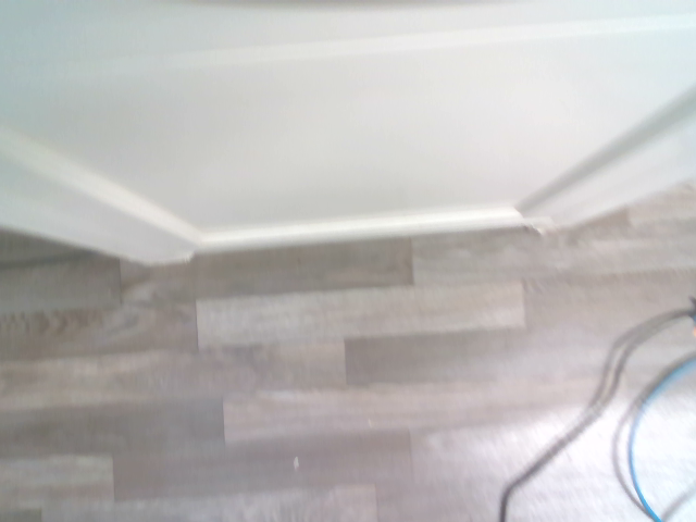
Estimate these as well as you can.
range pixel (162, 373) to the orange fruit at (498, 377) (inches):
Not visible
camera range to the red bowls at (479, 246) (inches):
Not in view
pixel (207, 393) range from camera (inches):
36.2
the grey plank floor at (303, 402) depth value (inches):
36.2
